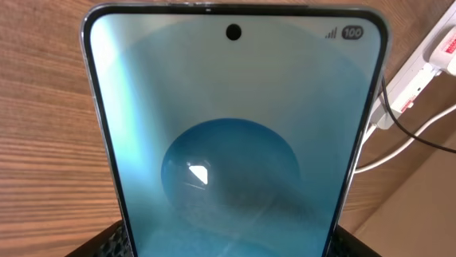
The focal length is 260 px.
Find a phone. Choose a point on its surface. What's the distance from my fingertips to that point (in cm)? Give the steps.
Where the fingertips would meet: pixel (226, 236), depth ≈ 9.5 cm
Phone: pixel (233, 85), depth ≈ 6.6 cm
Forward = object depth - fingertip depth = 6.6 - 9.5 = -2.9 cm
Right of the fingertips ≈ 0.2 cm
Down from the fingertips ≈ -4.9 cm
Distance = sqrt(forward^2 + right^2 + down^2) = sqrt((-2.9)^2 + 0.2^2 + (-4.9)^2) = 5.7 cm
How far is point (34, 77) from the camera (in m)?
0.171
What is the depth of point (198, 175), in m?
0.078
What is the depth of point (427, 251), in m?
0.651
